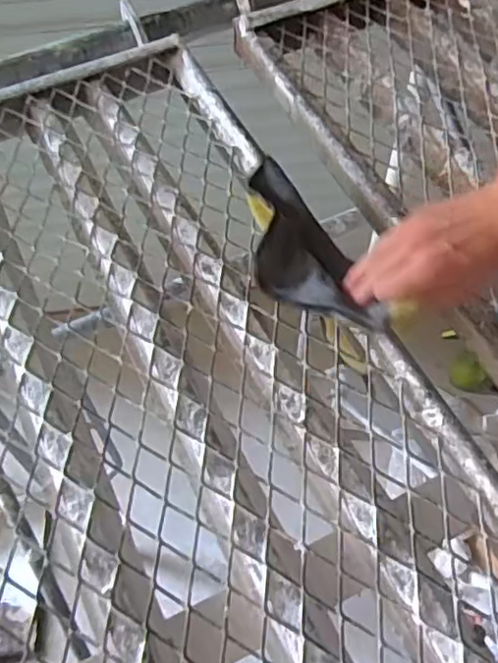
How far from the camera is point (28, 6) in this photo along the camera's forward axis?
2.256 feet

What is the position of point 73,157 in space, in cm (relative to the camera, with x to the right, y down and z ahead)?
(-18.2, -17.9, 64.0)

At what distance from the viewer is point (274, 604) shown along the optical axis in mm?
408

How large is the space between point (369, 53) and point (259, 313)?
0.388 m

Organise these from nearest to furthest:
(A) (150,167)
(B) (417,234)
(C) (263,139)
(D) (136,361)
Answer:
(B) (417,234) → (D) (136,361) → (A) (150,167) → (C) (263,139)

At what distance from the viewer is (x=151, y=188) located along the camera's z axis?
615 mm

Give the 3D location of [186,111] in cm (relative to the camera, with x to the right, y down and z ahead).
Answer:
(-6.9, -24.0, 68.2)

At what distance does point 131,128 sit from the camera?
25.80 inches

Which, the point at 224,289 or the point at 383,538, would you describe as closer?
the point at 383,538

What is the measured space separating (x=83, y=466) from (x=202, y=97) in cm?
42.5

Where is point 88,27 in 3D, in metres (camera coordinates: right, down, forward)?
(-0.191, -0.362, 0.742)

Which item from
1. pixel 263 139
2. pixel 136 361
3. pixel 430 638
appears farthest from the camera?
pixel 263 139

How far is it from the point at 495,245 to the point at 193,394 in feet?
0.817

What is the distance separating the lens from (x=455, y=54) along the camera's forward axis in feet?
2.461

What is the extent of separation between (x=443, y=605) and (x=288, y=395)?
0.607 feet

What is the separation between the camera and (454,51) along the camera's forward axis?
0.754 meters

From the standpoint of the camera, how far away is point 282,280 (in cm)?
54.2

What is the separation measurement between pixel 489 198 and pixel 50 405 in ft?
1.207

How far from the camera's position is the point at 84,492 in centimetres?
44.6

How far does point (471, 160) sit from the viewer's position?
64.7cm

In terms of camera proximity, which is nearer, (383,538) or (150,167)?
(383,538)

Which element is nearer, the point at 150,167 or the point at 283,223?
the point at 283,223

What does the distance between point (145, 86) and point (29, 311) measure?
0.326 m
